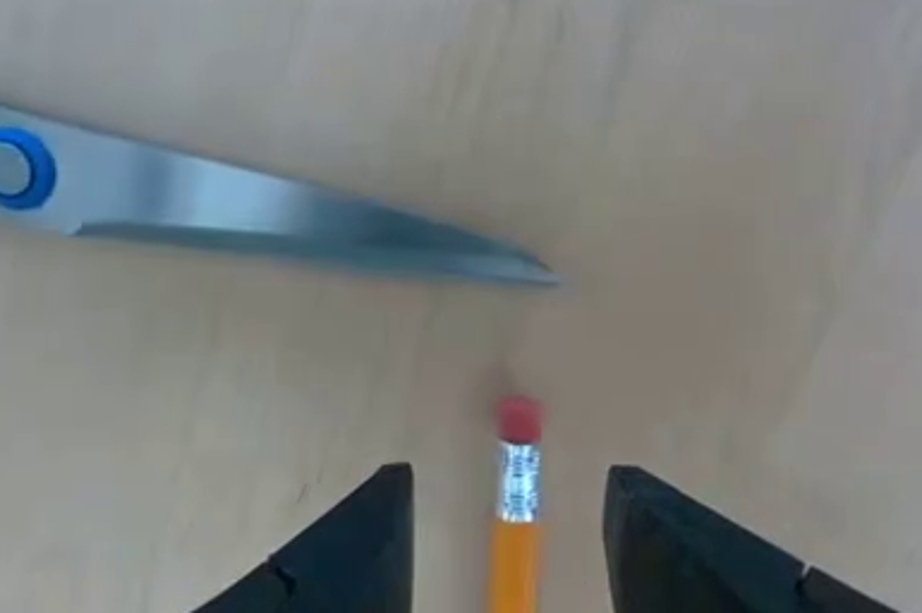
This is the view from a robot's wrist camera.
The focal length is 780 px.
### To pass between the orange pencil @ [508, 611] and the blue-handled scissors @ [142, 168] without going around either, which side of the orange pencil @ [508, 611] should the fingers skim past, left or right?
left

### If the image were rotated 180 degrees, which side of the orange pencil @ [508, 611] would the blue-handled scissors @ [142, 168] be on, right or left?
right

